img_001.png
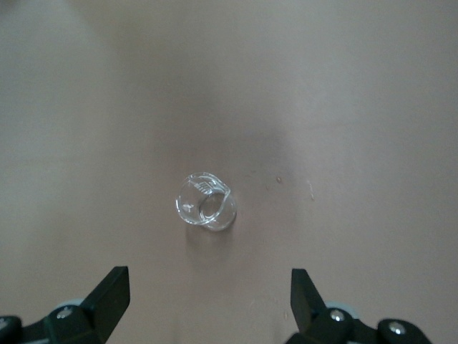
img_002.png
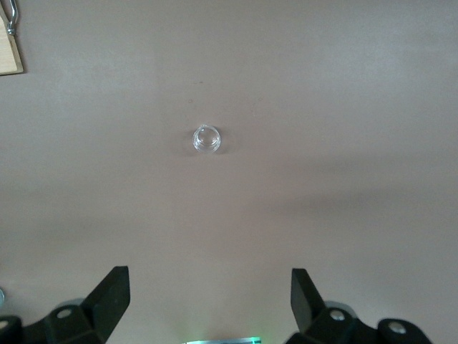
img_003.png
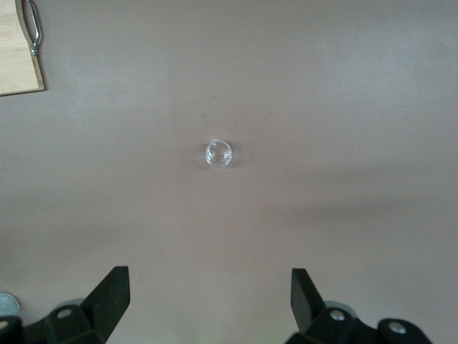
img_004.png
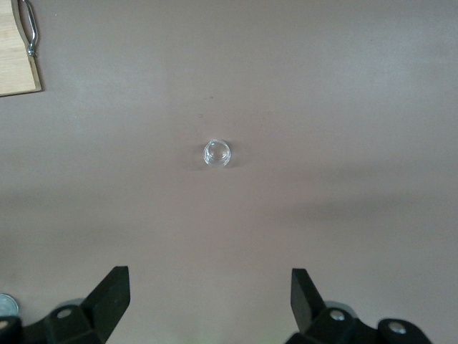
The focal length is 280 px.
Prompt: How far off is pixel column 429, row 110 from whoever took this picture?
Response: 532 mm

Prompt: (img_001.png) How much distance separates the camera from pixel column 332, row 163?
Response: 288 mm

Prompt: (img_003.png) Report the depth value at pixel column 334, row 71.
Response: 519 mm

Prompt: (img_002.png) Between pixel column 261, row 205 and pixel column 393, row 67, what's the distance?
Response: 368 mm

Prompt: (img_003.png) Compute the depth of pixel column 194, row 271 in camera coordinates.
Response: 604 mm

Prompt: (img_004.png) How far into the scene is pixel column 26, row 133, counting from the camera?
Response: 537 mm

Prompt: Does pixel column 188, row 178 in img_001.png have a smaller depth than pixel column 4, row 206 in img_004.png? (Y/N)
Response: Y

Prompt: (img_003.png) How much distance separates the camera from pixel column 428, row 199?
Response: 573 mm

